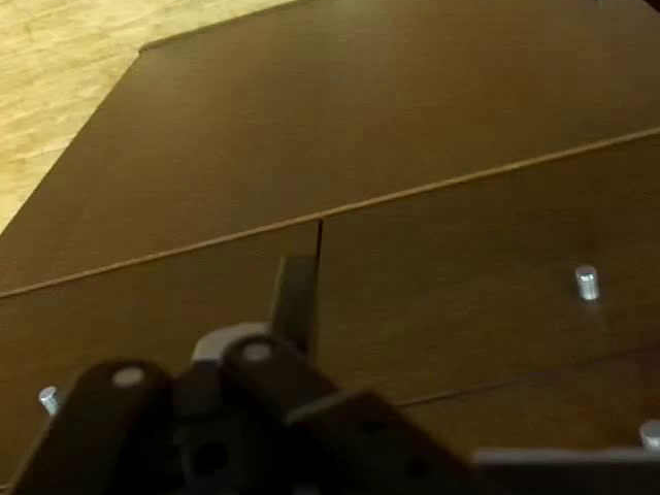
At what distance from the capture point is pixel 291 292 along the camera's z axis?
0.464 feet

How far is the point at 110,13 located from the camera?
105.0cm

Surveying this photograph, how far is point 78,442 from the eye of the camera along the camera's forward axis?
10.1 centimetres

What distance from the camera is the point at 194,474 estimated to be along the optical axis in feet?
0.386

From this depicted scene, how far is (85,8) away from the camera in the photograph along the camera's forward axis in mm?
1048

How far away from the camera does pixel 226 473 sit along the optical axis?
0.120 m

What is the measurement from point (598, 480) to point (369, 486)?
0.099 ft

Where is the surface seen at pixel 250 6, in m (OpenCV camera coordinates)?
(-0.111, -0.335, 1.036)

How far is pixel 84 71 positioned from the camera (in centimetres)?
109.3

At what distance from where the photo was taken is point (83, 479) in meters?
0.094

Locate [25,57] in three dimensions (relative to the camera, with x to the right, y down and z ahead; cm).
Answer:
(-43.7, -27.4, 108.6)

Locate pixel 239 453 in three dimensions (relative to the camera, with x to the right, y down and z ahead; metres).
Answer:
(-0.014, 0.032, 0.119)

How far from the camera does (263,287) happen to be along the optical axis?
0.515 m
